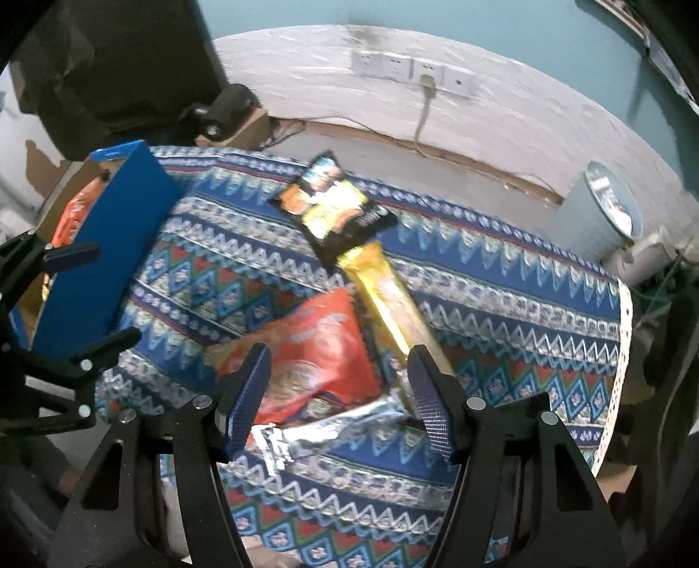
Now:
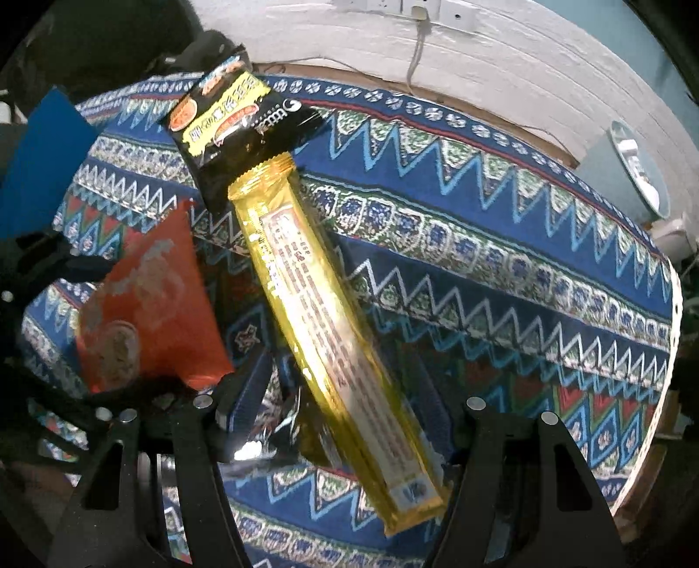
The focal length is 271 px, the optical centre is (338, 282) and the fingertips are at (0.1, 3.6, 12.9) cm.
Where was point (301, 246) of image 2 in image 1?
[402, 300]
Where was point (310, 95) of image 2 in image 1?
[384, 198]
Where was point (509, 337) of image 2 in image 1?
[503, 339]
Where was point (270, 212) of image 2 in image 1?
[381, 280]
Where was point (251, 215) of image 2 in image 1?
[369, 281]
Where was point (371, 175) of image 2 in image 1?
[424, 253]
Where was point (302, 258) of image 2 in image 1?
[403, 307]
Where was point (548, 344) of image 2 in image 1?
[527, 341]
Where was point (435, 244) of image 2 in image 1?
[460, 291]
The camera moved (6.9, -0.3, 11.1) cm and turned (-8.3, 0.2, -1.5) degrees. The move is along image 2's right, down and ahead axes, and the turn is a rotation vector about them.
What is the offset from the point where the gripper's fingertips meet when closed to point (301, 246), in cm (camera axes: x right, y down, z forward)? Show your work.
In image 1: (402, 300)
Lens distortion: small
Corrected for the turn = (402, 300) rotated by (8.3, -0.2, 1.5) degrees = (401, 262)
Parallax in x = 401 − 301 = 100 px
Pixels from centre = 401 − 338 = 63 px
Depth = (focal length × move right − pixels from centre × move ahead) ÷ parallax = (271 × 6.9 − 63 × 11.1) ÷ 100 = (1869.9 − 699.3) ÷ 100 = 1170.6 ÷ 100 = 11.7 cm
Right of the camera = (x − centre x) × depth ÷ focal length = (301 − 338) × 11.7 ÷ 271 = -1.6 cm
Down from the camera = (y − centre y) × depth ÷ focal length = (246 − 282) × 11.7 ÷ 271 = -1.6 cm
Offset = (right, down, depth) − fingertips = (-1.6, -1.6, 11.7) − (0.1, 3.6, 12.9) = (-1.7, -5.2, -1.2) cm
If I closed now, would that point be between the fingertips? no
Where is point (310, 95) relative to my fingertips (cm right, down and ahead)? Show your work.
In image 1: (384, 198)
Lens distortion: too large to triangulate
Depth by eye ≈ 14.6 cm
Right of the camera ≈ -1.8 cm
Down from the camera ≈ -12.3 cm
Offset = (right, down, depth) − fingertips = (-1.8, -12.3, 14.6) − (0.1, 3.6, 12.9) = (-1.9, -15.9, 1.7) cm
If I closed now, would that point be between the fingertips? no
